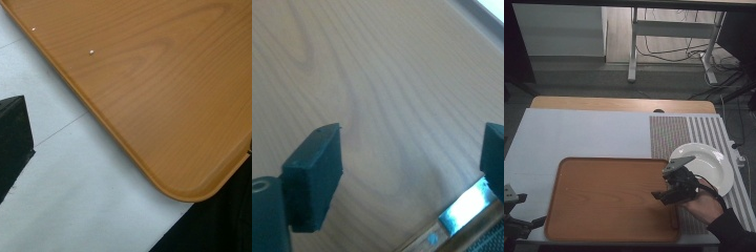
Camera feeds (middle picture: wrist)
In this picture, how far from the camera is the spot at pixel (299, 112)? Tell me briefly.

The depth of the spot at pixel (299, 112) is 0.17 m.

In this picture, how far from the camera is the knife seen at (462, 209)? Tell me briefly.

The depth of the knife seen at (462, 209) is 0.14 m.

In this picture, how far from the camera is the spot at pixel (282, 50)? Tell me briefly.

The depth of the spot at pixel (282, 50) is 0.19 m.

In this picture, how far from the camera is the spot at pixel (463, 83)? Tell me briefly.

The depth of the spot at pixel (463, 83) is 0.17 m.

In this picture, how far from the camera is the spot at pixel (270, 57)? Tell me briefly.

The depth of the spot at pixel (270, 57) is 0.19 m.

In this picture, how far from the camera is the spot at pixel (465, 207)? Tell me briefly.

The depth of the spot at pixel (465, 207) is 0.14 m.

